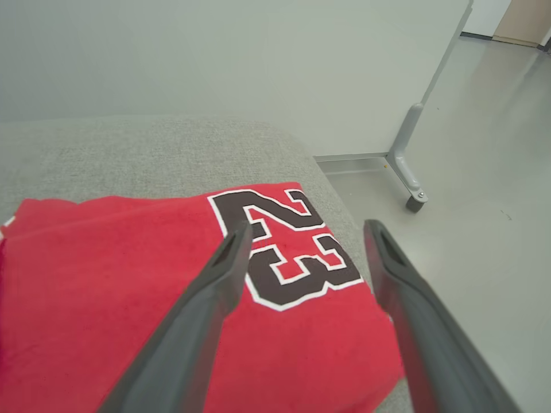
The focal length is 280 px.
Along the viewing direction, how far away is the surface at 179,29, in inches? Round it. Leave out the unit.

20

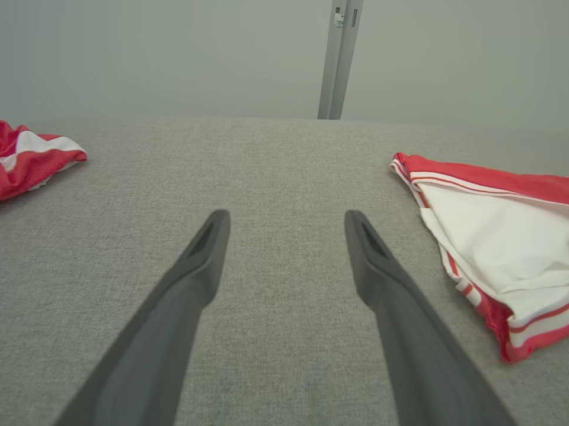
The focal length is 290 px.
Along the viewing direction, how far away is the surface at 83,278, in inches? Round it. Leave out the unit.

8

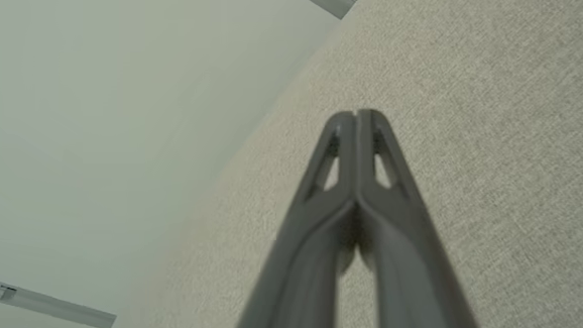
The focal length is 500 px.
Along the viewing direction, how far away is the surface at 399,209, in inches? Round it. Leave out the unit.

3

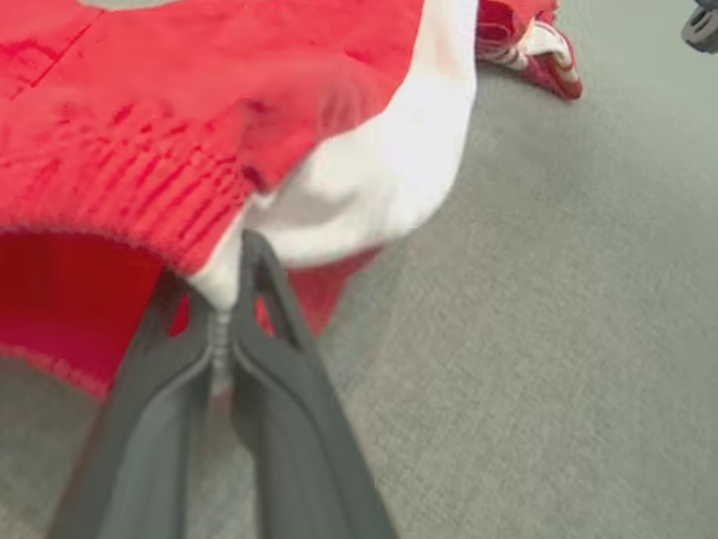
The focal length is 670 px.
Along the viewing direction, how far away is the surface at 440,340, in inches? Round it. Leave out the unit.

10

